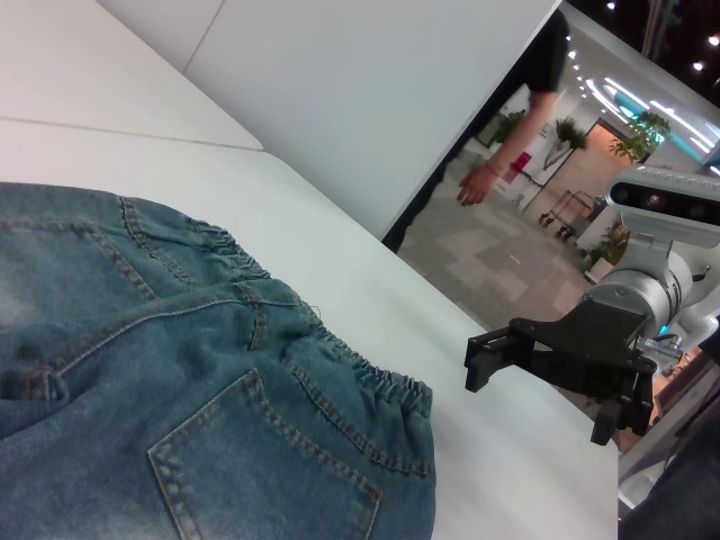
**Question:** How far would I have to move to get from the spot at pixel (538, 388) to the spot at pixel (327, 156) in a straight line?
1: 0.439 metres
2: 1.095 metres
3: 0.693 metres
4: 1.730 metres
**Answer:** 1

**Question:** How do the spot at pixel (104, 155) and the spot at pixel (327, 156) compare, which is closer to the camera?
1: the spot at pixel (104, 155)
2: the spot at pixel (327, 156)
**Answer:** 1

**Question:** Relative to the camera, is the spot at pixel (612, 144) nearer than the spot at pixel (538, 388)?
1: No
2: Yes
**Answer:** 1

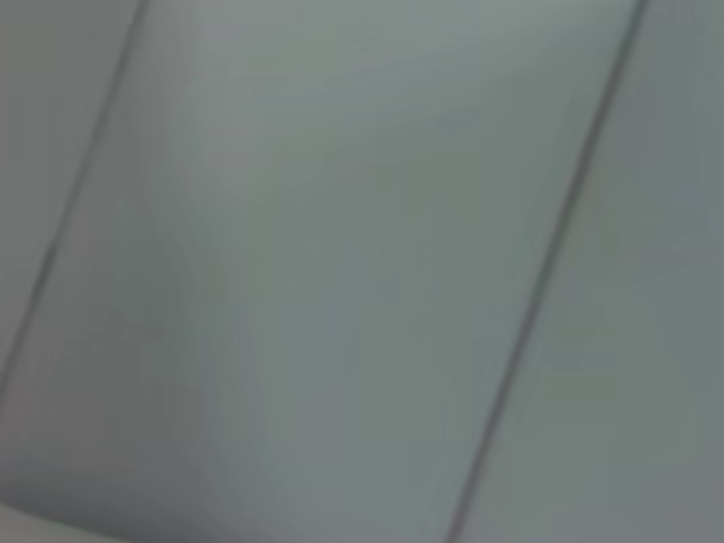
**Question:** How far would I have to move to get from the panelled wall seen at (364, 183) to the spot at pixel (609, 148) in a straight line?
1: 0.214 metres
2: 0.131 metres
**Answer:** 1

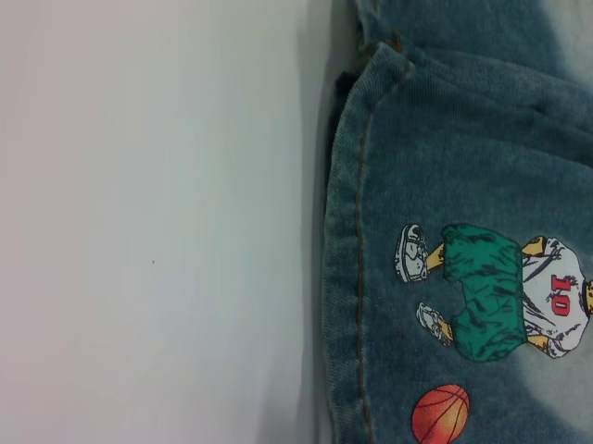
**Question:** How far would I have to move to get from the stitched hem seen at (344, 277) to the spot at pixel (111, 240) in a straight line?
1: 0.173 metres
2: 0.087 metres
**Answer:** 2

